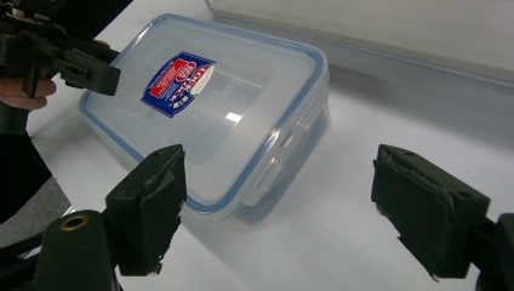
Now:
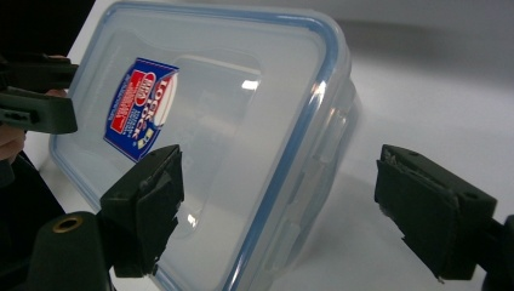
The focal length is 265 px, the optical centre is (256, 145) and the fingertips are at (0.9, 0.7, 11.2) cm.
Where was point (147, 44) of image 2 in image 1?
[190, 44]
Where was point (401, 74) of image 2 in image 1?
[359, 102]
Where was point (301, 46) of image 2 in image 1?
[301, 64]
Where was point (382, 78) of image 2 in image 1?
[346, 102]
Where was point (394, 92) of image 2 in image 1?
[353, 113]
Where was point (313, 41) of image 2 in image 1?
[309, 62]
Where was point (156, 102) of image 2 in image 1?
[194, 80]
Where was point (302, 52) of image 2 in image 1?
[301, 67]
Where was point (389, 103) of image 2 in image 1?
[349, 119]
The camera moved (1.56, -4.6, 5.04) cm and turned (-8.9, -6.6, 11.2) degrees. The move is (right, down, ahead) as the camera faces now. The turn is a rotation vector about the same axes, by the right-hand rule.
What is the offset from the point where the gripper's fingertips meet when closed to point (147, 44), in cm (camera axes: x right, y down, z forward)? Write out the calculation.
Match in image 1: (190, 44)
Lens distortion: small
With the camera's turn undone = (190, 44) rotated by (8.9, 6.6, -11.2) degrees = (195, 10)
Parallax in x = 195 - 147 = 48 px
Pixels from centre = 195 - 256 = -61 px
Depth = (focal length × move right - pixels from centre × move ahead) / parallax = (265 × 1.56 - (-61) × 5.04) / 48 = (413.4 - (-307.44)) / 48 = 720.84 / 48 = 15.0 cm
Right of the camera = (x - centre x) × depth / focal length = (147 - 256) × 15.0 / 265 = -6.2 cm
Down from the camera = (y - centre y) × depth / focal length = (44 - 145) × 15.0 / 265 = -5.7 cm
From the fingertips = (right, down, depth) - fingertips = (-6.2, -5.7, 15.0) - (0.9, 0.7, 11.2) = (-7.1, -6.4, 3.8) cm
Between the fingers? no
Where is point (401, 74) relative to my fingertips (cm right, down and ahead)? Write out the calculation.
Match in image 1: (359, 102)
Lens distortion: small
With the camera's turn undone = (359, 102) rotated by (8.9, 6.6, -11.2) degrees = (386, 30)
Parallax in y = 30 - 74 = -44 px
Pixels from centre = 30 - 145 = -115 px
Depth = (focal length × move down - pixels from centre × move ahead) / parallax = (265 × (-4.6) - (-115) × 5.04) / (-44) = (-1219 - (-579.6)) / (-44) = -639.4 / (-44) = 14.5 cm
Right of the camera = (x - centre x) × depth / focal length = (401 - 256) × 14.5 / 265 = 7.9 cm
Down from the camera = (y - centre y) × depth / focal length = (74 - 145) × 14.5 / 265 = -3.9 cm
From the fingertips = (right, down, depth) - fingertips = (7.9, -3.9, 14.5) - (0.9, 0.7, 11.2) = (7.0, -4.6, 3.3) cm
Between the fingers? no
